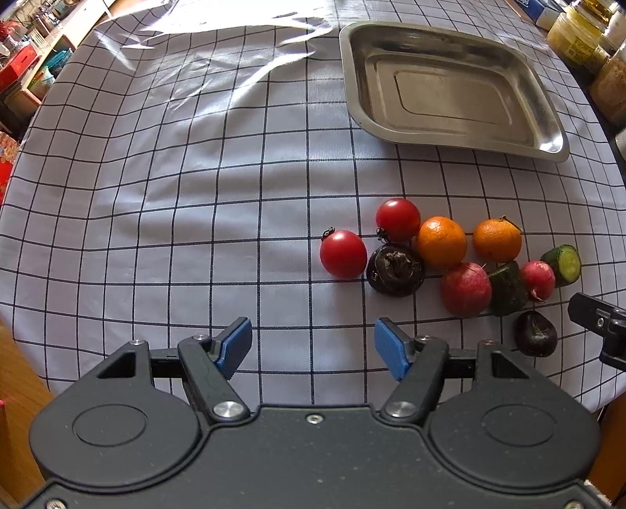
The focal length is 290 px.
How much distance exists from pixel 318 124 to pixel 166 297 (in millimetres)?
212

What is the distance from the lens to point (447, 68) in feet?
0.894

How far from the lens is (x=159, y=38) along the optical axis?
30.7 cm

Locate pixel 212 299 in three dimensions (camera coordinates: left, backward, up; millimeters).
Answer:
(83, -230, -37)

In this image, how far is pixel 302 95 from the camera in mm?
270

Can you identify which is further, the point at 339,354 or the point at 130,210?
the point at 130,210

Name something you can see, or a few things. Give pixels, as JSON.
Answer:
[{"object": "empty steel tray", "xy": [544, 145]}]

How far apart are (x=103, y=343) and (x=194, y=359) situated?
0.749 feet

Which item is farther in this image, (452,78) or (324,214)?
(452,78)

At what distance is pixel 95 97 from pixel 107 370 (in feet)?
1.250

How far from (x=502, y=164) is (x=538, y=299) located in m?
0.141

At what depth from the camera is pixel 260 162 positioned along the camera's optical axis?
0.253 m

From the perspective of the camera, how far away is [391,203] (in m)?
0.211

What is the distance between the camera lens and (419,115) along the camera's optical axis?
0.259 metres

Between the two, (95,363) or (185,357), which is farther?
(95,363)

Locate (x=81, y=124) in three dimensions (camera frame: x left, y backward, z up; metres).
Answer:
(0.290, -0.251, 0.163)

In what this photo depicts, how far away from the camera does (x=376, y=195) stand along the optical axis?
0.791 feet

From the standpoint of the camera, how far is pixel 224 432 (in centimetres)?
5.2
